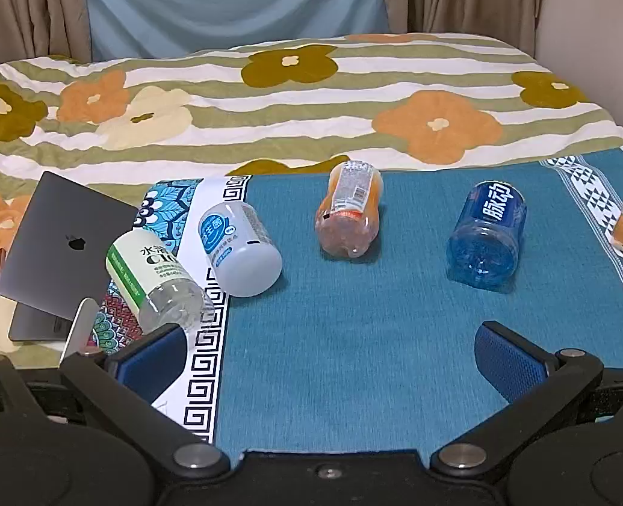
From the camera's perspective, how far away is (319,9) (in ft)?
4.934

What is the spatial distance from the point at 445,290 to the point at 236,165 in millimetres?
603

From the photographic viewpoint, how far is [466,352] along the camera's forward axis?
0.354 m

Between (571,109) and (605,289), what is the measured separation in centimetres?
74.0

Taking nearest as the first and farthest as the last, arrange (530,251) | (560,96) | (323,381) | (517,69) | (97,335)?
(323,381) < (97,335) < (530,251) < (560,96) < (517,69)

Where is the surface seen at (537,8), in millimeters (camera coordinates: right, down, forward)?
(801, -859, 1272)

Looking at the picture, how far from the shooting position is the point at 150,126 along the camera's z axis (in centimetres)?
101.9

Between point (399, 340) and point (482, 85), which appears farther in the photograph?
point (482, 85)

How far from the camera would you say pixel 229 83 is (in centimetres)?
111.5

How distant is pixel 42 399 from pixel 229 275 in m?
0.299

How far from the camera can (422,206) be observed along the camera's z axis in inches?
19.03

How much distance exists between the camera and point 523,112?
3.090 ft

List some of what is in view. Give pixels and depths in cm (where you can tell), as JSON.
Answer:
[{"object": "green-labelled clear cup", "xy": [153, 277]}, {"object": "flowered bedspread", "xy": [400, 96], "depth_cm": 102.3}, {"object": "orange cup", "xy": [349, 210], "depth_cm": 40.0}, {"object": "white cup", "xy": [241, 249], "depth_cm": 37.4}, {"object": "laptop", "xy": [66, 249], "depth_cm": 65.4}]

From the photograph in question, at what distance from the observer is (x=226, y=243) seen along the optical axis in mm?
382

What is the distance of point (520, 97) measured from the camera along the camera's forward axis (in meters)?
0.998

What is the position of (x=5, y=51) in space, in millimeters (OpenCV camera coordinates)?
(-1146, -717, 1249)

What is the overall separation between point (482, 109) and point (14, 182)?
3.718 ft
